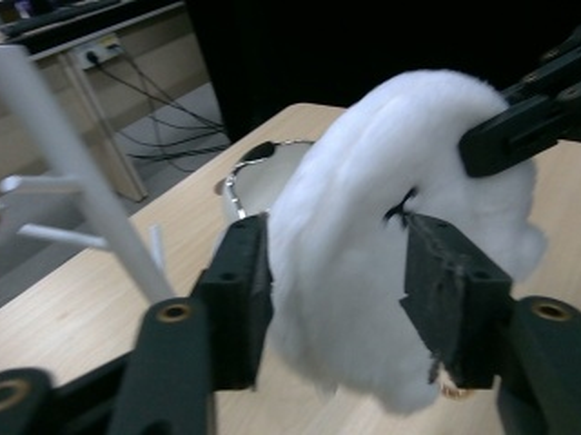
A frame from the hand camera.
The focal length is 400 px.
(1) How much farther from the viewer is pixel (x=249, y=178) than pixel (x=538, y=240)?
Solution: My estimate is 5.1 inches.
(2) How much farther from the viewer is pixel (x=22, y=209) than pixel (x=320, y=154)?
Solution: My estimate is 70.2 inches.
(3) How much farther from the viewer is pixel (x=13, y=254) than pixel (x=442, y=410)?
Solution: My estimate is 54.6 inches.
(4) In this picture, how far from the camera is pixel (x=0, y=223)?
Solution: The depth is 73.6 inches.
